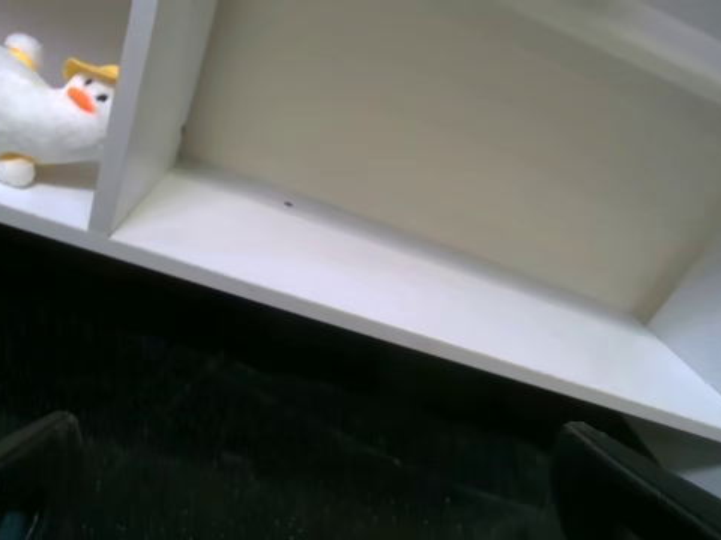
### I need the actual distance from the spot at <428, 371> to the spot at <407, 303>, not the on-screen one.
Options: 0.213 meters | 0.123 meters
0.123 meters

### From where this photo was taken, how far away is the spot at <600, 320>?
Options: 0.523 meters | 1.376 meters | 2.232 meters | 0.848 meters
0.523 meters

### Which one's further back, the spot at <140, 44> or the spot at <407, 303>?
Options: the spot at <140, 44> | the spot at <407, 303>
the spot at <407, 303>

